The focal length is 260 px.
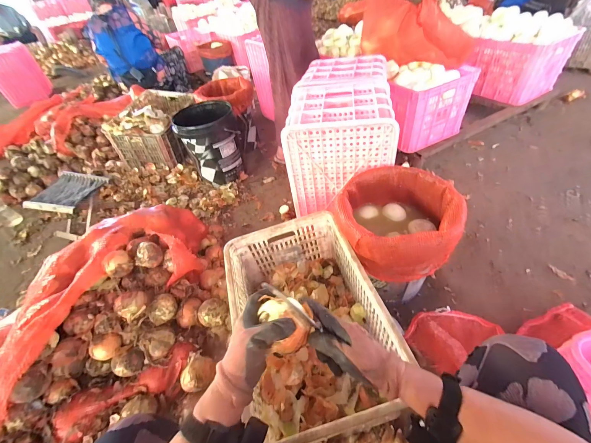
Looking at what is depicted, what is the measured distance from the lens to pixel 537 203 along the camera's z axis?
1.168 metres

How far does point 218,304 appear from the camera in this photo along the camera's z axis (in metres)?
0.795

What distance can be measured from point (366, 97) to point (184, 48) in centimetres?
216.4

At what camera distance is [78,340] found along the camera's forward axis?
0.701 metres

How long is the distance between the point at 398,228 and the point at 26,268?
1.600 meters

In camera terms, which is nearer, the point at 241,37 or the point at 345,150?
the point at 345,150

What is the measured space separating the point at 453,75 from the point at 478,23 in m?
0.783

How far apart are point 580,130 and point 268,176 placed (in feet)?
6.092

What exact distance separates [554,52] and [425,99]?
2.910ft

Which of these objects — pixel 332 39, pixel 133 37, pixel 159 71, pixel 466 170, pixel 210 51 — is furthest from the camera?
pixel 210 51

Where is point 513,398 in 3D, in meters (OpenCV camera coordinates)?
(0.285, 0.231, 0.341)

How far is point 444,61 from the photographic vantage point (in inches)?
47.77

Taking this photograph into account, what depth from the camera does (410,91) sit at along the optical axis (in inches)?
42.88

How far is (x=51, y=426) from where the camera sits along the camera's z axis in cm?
60.2

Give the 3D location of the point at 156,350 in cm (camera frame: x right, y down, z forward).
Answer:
(-37.8, 35.1, 71.2)

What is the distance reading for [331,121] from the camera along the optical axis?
76.5cm

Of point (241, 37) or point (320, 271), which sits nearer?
point (320, 271)

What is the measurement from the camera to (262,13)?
1026 millimetres

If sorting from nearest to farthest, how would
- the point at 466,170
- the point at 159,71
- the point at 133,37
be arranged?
the point at 466,170 → the point at 133,37 → the point at 159,71

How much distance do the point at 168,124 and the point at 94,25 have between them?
96.4 cm

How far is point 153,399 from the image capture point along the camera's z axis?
2.219 feet

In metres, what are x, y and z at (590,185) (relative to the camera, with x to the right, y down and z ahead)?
(1.374, -0.168, 1.214)

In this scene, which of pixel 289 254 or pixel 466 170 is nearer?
pixel 289 254
